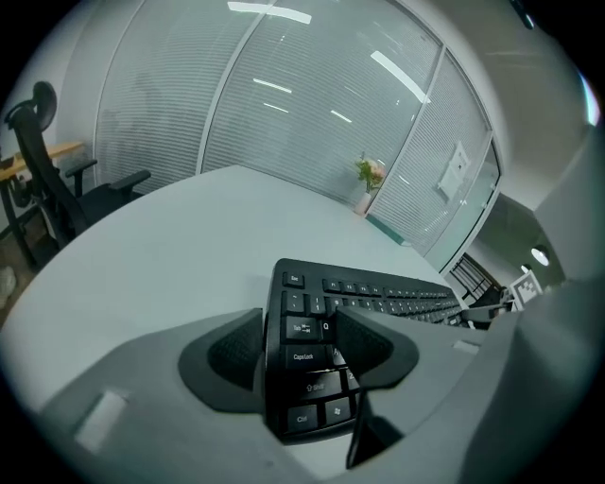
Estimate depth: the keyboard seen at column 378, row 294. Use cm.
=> 12.0 centimeters
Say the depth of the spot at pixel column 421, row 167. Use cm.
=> 80.7 centimeters
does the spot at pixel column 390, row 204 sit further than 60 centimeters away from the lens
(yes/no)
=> yes
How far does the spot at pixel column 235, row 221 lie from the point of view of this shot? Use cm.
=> 25.8 centimeters
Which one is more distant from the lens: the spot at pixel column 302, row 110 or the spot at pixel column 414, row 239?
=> the spot at pixel column 414, row 239
